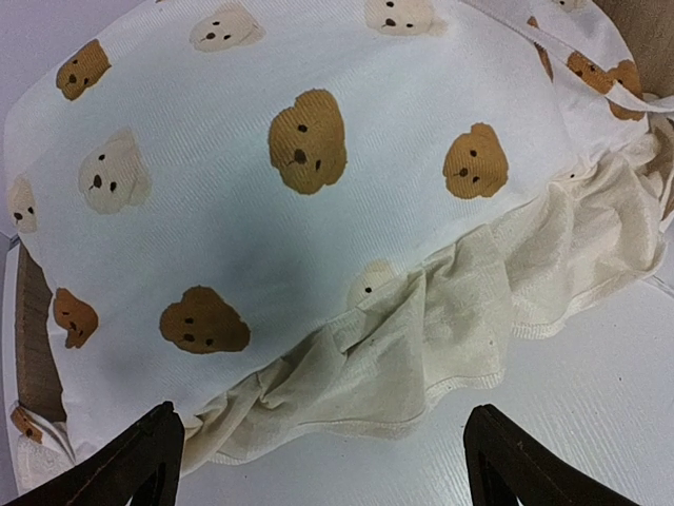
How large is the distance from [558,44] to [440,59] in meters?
0.078

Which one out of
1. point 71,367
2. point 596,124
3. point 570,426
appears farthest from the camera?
point 570,426

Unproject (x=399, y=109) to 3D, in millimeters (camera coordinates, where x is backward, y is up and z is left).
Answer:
(-141, 58, -30)

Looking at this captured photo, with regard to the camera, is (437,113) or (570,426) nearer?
(437,113)

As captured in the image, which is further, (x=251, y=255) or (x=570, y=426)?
(x=570, y=426)

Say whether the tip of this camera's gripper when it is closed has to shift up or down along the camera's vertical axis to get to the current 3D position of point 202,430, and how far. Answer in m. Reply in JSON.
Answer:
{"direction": "down", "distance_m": 0.039}

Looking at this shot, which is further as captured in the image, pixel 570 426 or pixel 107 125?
pixel 570 426

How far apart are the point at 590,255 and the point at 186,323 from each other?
21.7 centimetres

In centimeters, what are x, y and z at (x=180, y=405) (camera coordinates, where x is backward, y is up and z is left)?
(-14.7, -7.4, 6.8)

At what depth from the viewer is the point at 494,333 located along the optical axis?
0.155 metres

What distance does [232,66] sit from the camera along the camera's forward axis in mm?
135

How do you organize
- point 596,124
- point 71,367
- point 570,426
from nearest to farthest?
point 71,367, point 596,124, point 570,426

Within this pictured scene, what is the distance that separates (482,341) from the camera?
0.509 feet

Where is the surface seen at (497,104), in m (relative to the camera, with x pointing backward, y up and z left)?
(-0.145, 0.066, -0.079)

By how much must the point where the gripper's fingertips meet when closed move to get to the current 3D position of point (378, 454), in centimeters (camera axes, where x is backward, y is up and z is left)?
(-15.7, -11.1, -4.1)

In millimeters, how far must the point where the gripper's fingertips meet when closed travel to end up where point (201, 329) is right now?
73

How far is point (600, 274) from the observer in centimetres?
17.4

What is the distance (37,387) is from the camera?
165 mm

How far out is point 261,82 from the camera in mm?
134

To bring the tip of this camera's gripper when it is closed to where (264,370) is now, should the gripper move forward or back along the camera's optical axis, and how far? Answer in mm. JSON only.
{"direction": "forward", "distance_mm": 65}

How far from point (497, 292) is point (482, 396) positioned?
147mm

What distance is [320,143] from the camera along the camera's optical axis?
13.7cm

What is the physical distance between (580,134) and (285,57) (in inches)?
6.71

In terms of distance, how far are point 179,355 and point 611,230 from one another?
243 mm

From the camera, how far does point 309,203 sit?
0.464 ft

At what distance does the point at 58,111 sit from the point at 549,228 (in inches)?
10.63

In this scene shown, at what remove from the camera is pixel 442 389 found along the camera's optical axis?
0.567ft
